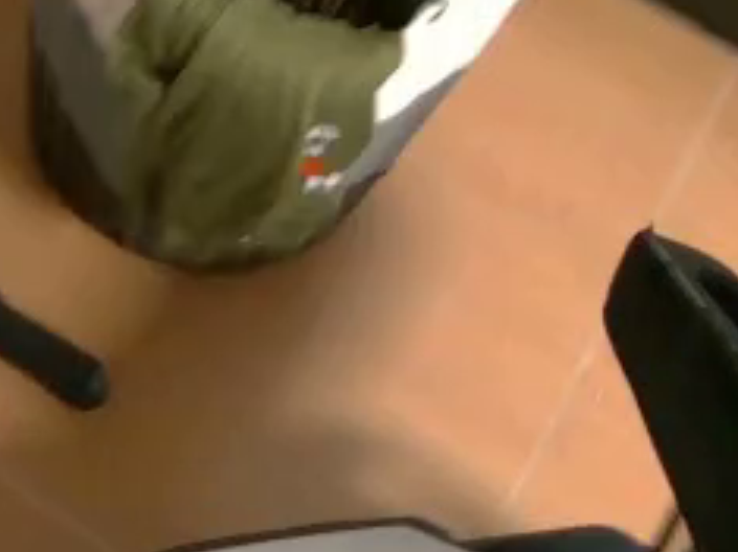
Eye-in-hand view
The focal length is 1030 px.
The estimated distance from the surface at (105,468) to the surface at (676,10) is 82.8 cm.
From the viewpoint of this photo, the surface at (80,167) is 77.9 cm away.
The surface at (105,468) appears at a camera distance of 82.2 cm.
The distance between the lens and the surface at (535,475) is 95.2 cm.
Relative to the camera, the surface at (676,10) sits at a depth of 124.8 cm.
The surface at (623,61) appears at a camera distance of 118.5 cm.
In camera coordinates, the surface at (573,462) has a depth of 97.0 cm.
